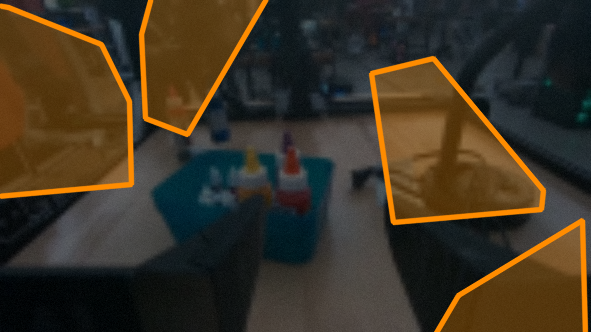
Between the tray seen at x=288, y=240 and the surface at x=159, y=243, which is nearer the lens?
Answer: the tray seen at x=288, y=240
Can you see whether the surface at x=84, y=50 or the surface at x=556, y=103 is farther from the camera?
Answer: the surface at x=84, y=50
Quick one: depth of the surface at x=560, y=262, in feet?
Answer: approx. 1.0 ft
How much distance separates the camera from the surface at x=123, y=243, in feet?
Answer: approx. 1.1 ft
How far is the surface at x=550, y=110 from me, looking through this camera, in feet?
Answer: approx. 9.6 ft
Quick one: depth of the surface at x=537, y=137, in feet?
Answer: approx. 8.5 ft
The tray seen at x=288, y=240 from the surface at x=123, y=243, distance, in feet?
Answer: approx. 0.7 ft
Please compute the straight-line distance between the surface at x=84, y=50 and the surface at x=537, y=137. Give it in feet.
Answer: approx. 17.2 ft
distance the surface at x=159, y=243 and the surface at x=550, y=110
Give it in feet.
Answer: approx. 12.3 ft
